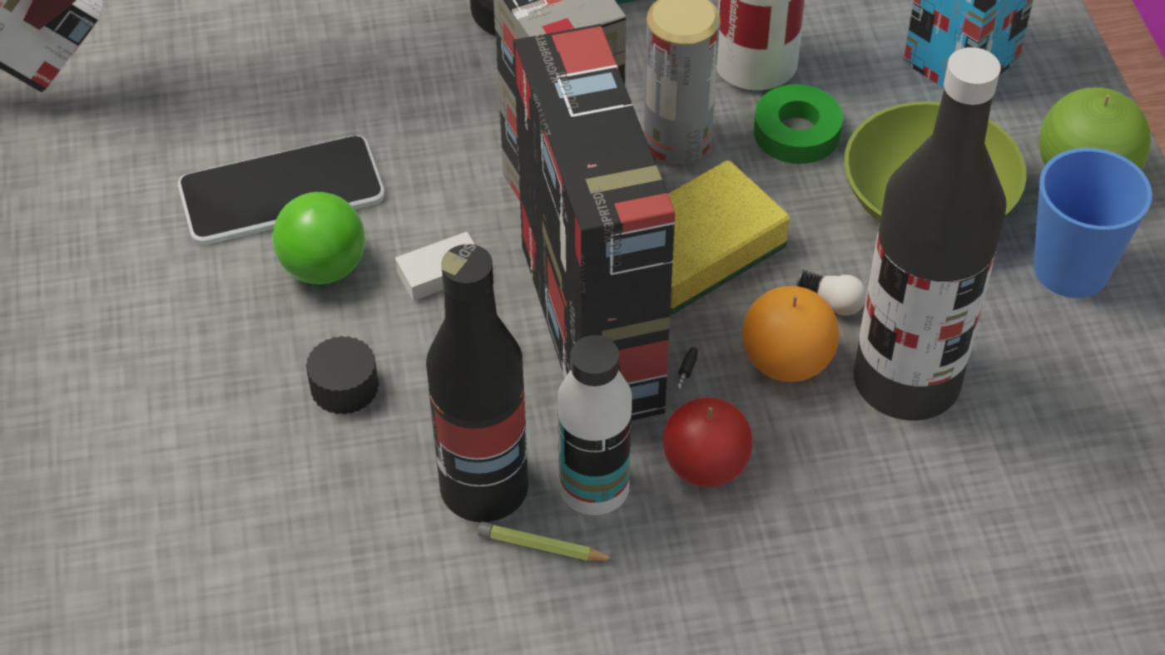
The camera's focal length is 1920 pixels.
### how far is the cup at (1092,201) from the box at (593,208) in real life
[meters] A rough figure will do.
~0.4m

### Compute the depth of the cup in camera coordinates. [meters] A rough figure will do.
~1.4m

### Between the box at (593,208) and the bulb, which is nearer the lens?
the box

